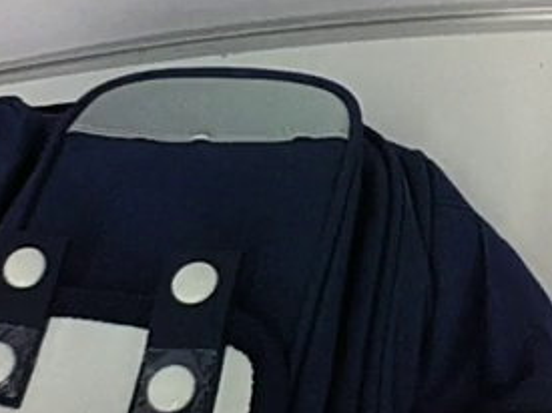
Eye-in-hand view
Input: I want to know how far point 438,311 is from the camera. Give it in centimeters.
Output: 22.2 cm
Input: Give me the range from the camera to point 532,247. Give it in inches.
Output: 11.7 in
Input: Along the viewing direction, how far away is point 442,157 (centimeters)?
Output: 34.4 cm
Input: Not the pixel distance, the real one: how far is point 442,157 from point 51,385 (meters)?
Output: 0.230 m
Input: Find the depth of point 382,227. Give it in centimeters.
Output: 22.3 cm
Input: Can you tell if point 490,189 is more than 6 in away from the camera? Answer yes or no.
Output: yes
